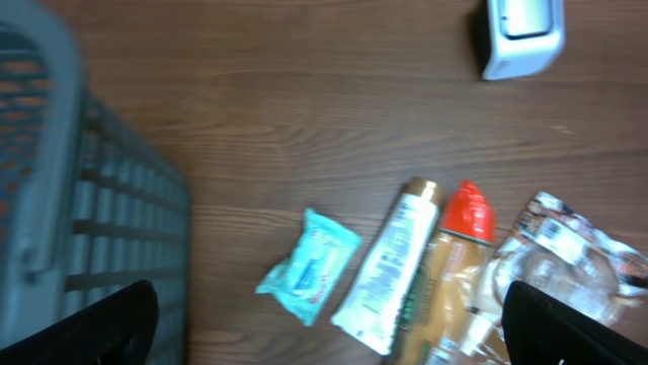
**Question:** Work out how far the spot at pixel 46,273 is from the camera's viewpoint.
[A] 25.5 in [B] 49.6 in [C] 13.1 in [D] 6.7 in
**Answer:** D

**Question:** In this picture, how far from the camera is the spot at pixel 598,17?
[A] 19.8 in [B] 32.5 in
**Answer:** A

**Question:** Who's closer to the camera, the spot at pixel 565,72 or the spot at pixel 28,92?
[A] the spot at pixel 28,92 [B] the spot at pixel 565,72
**Answer:** A

**Question:** At what distance from the camera does the spot at pixel 436,169 appear?
[A] 18.1 in [B] 26.9 in
**Answer:** A

**Question:** Measure the spot at pixel 46,273 to the spot at pixel 598,17, straight line.
[A] 142.7 in [B] 48.8 in [C] 28.5 in [D] 83.5 in
**Answer:** C

**Question:** Check whether the distance from the camera to the spot at pixel 153,67 is below 30 in.
[A] No [B] Yes
**Answer:** B

